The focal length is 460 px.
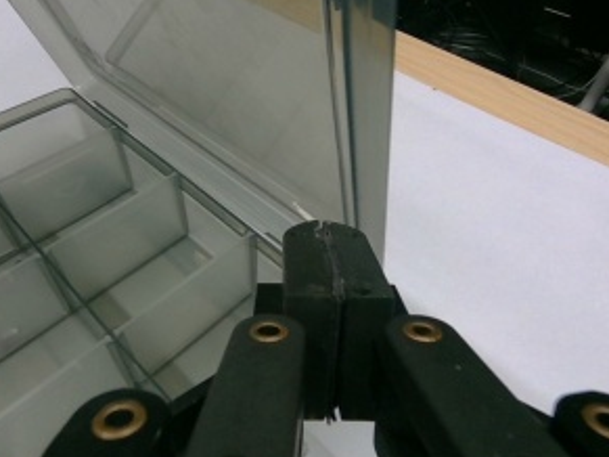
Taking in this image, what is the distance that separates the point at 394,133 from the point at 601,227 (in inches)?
5.06

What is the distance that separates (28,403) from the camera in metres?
0.13

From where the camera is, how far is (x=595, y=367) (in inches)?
7.78

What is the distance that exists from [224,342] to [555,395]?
5.38 inches

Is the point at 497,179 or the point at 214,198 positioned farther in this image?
the point at 497,179

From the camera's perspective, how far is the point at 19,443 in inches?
5.43

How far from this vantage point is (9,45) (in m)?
0.35

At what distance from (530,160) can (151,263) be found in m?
0.23

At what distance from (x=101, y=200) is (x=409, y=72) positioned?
28.4 cm

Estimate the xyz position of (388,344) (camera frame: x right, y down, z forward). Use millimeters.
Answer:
(13, 18, 70)

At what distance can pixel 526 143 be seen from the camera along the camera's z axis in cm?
30.1

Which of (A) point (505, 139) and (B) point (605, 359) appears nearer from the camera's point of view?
(B) point (605, 359)

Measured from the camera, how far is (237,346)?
0.217 ft

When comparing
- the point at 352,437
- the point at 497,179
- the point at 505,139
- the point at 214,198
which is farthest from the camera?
the point at 505,139

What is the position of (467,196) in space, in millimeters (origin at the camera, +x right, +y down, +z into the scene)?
(93, -18, 264)

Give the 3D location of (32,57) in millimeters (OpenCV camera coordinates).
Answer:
(-208, -130, 336)

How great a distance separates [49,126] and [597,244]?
0.30m

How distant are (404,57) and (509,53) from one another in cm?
156.8

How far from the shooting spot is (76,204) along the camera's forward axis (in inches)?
8.78

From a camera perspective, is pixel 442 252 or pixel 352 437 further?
pixel 442 252

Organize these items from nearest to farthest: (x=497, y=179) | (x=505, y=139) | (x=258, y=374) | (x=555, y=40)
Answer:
(x=258, y=374)
(x=497, y=179)
(x=505, y=139)
(x=555, y=40)

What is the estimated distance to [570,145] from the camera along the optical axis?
0.34m

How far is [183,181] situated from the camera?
0.645ft
